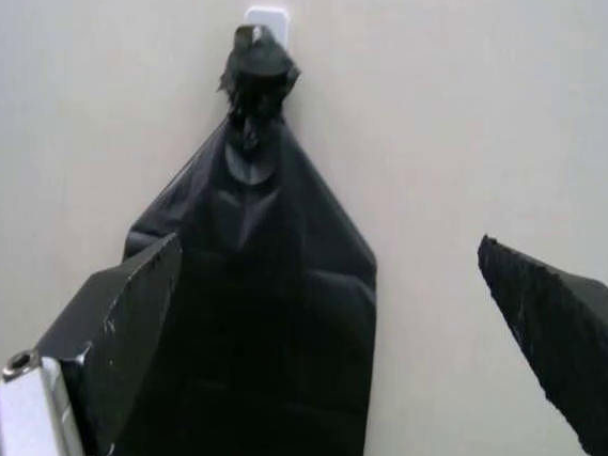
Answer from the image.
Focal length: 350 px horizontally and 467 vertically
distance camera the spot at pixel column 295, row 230 approx. 38.0 cm
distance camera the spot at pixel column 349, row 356 approx. 37.9 cm
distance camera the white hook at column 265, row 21 approx. 38.4 cm
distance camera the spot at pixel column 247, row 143 approx. 37.6 cm
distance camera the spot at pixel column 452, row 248 approx. 37.8 cm
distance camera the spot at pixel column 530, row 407 approx. 37.8 cm
